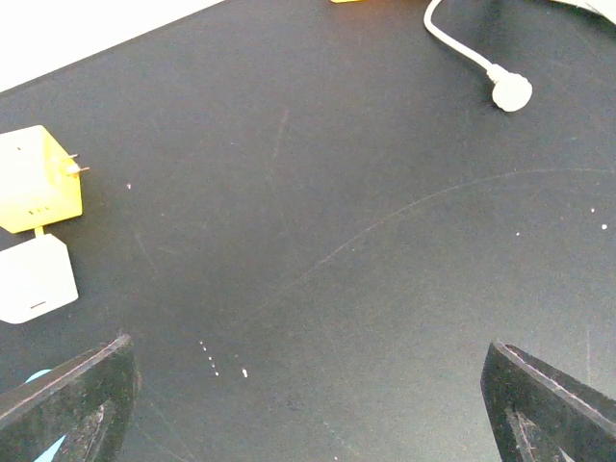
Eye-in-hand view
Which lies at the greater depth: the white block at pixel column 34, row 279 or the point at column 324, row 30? the point at column 324, row 30
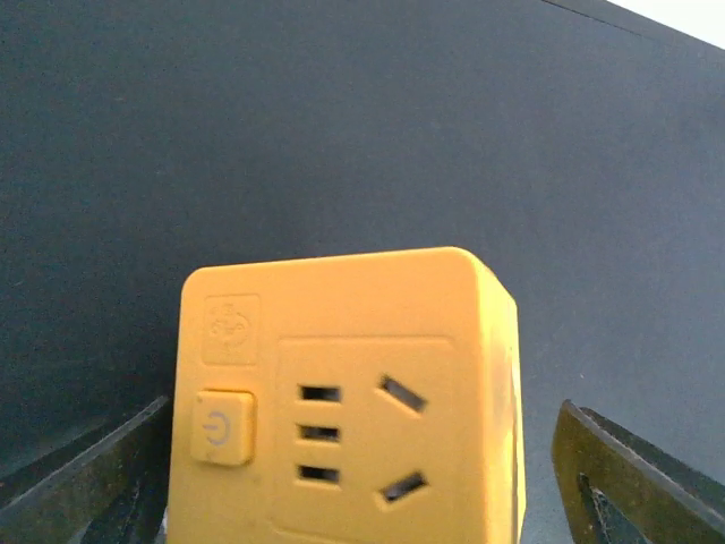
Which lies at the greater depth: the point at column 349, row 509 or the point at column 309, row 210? the point at column 309, row 210
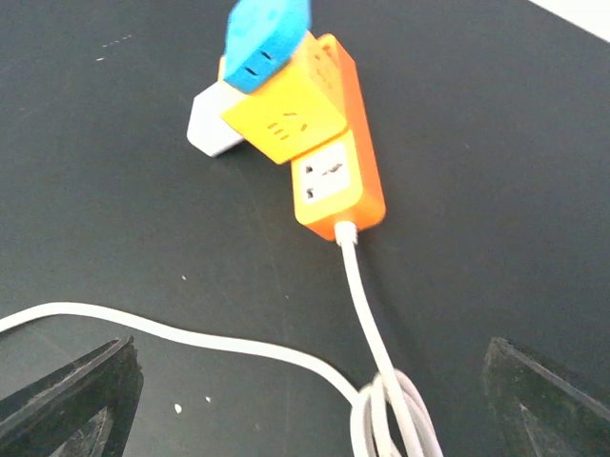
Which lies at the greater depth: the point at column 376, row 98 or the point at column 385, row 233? the point at column 376, row 98
